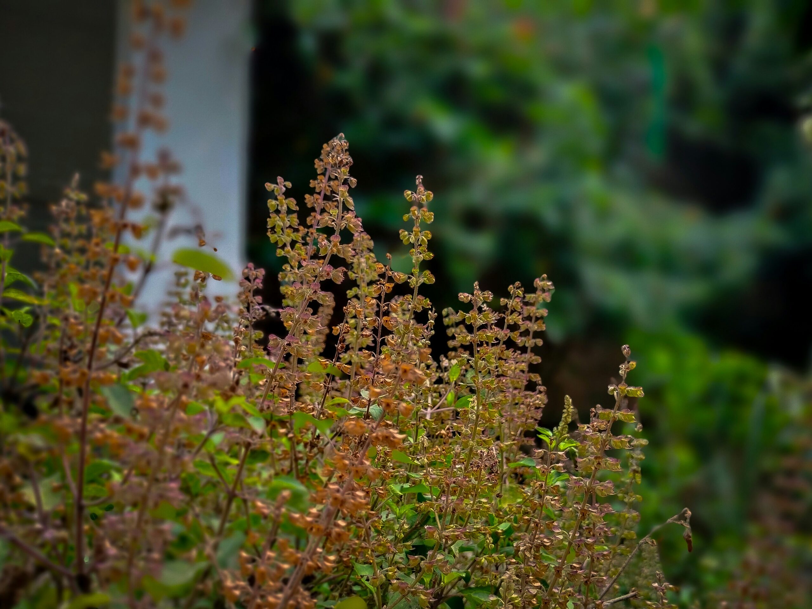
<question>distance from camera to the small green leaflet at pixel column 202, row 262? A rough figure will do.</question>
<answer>The small green leaflet at pixel column 202, row 262 lies at roughly 55 centimetres from the camera.</answer>
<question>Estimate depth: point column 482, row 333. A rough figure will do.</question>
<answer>The camera is separated from point column 482, row 333 by 78 centimetres.</answer>
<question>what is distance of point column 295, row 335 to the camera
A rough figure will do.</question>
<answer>The range from the camera to point column 295, row 335 is 73 centimetres.</answer>
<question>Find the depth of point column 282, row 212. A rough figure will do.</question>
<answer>The estimated depth of point column 282, row 212 from the camera is 73 centimetres.</answer>
